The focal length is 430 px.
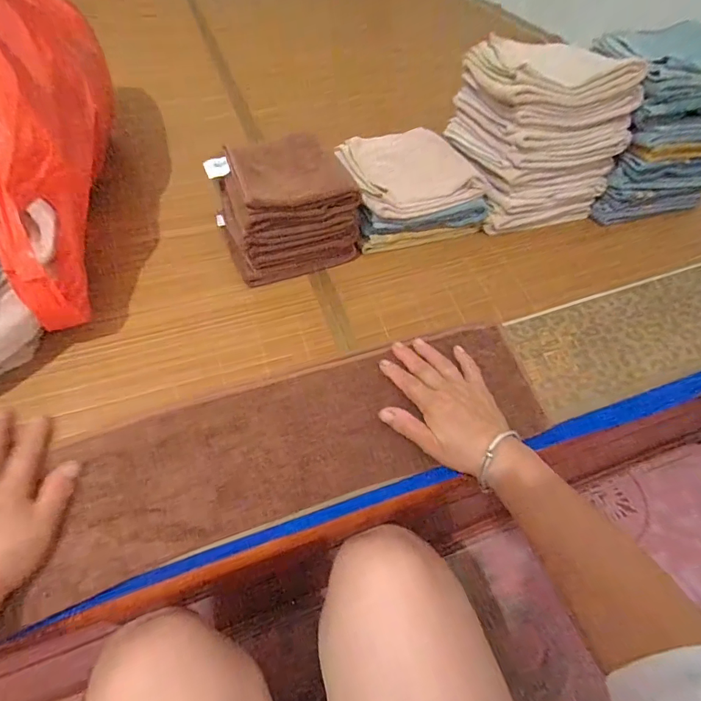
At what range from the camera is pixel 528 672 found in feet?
2.355

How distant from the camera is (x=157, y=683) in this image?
1.165ft

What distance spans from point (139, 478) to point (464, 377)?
33.4 cm

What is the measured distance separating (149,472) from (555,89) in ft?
1.964

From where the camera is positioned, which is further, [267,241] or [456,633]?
[267,241]

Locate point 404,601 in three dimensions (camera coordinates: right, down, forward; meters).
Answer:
(0.051, 0.235, 0.403)

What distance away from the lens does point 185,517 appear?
37.6 cm

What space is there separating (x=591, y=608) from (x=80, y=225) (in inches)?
23.50

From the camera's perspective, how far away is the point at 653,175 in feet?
1.796

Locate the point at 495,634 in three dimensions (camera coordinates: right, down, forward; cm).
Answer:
(25.6, 50.0, 75.8)

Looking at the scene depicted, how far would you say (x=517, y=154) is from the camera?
1.781 ft

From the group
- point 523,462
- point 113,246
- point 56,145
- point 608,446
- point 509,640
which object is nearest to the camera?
point 523,462

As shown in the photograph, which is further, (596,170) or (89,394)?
(596,170)

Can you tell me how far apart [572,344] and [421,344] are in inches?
7.13

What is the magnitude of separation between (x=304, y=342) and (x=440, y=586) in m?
0.283

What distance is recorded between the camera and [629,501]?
2.836 feet

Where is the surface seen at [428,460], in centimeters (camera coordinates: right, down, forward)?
(7.6, 10.7, 41.7)

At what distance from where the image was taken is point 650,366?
0.496 m

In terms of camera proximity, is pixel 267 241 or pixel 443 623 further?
pixel 267 241

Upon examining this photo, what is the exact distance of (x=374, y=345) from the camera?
490 mm

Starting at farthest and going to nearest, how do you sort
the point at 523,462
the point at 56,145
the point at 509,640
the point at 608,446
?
the point at 608,446 > the point at 509,640 > the point at 56,145 > the point at 523,462

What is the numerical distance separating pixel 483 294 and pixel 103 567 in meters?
0.479

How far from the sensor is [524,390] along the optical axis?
464mm
